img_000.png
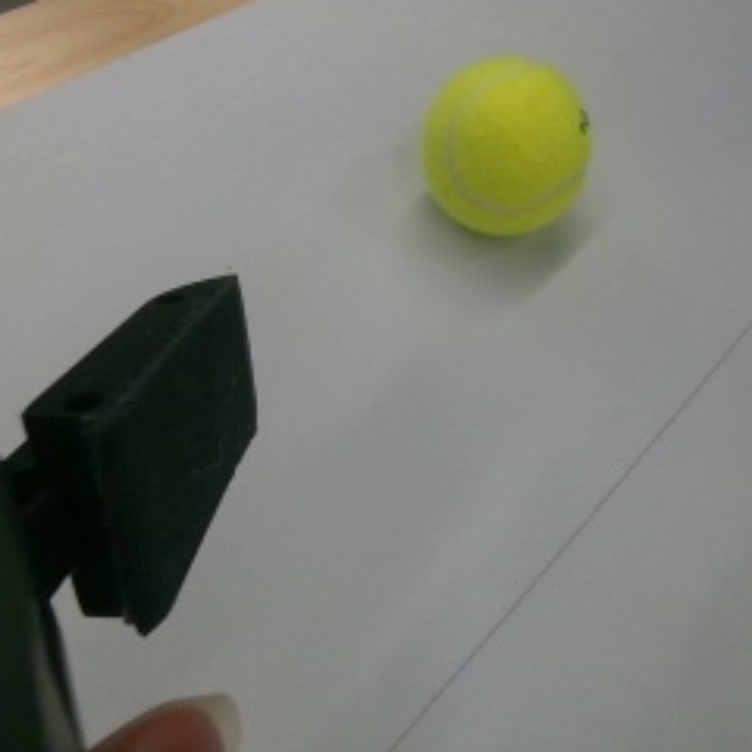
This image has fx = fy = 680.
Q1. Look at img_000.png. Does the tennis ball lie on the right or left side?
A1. right

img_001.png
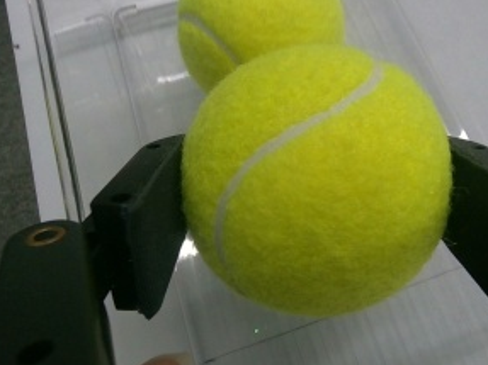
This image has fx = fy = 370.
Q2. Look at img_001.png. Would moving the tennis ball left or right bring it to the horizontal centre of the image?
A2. left

